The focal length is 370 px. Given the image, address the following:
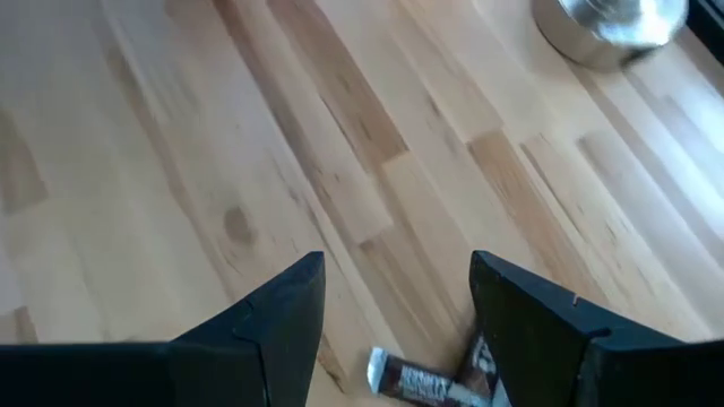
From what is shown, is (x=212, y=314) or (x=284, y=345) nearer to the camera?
(x=284, y=345)

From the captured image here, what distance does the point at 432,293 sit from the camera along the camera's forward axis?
0.935ft

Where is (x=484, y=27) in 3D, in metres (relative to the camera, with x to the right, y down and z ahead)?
(0.111, -0.170, 0.352)

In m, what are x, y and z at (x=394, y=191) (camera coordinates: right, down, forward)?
(0.021, -0.010, 0.304)

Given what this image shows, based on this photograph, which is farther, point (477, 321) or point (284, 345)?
point (477, 321)

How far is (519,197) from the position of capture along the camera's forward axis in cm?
31.0

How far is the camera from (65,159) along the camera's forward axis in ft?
0.955

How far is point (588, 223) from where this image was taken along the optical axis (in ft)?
1.013

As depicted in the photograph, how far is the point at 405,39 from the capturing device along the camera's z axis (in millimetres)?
342

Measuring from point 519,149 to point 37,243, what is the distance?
1.290 feet

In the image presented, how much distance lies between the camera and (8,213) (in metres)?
0.278

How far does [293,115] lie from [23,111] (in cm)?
22.0

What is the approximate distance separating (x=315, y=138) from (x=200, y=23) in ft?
0.508

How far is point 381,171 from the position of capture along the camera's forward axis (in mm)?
307

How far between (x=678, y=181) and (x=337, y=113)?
30.9cm

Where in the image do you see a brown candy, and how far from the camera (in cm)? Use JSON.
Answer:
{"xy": [412, 382], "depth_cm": 25.7}

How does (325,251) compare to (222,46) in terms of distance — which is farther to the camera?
(222,46)

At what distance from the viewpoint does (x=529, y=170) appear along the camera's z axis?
31.7 centimetres
